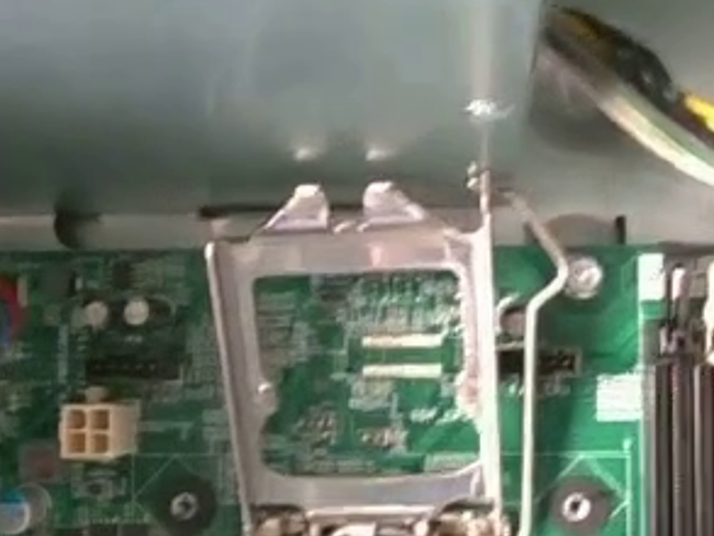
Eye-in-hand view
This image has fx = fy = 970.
How much distance separates the camera from pixel <110, 10>?
Around 8.6 cm.
What distance is the motherboard at <28, 464> from the camera at?
Around 19.1 cm.
depth of pixel <174, 451>
Around 18.8 cm.
Work out how far pixel <300, 239> is from the camera's viewpoint.
Around 16.2 cm.
What's the distance from my viewpoint to pixel <252, 432>?
Around 17.4 cm.
How far is pixel <417, 381> from where the picture was taken?
Around 18.3 cm.
depth from camera for pixel <361, 91>
Around 11.0 cm.
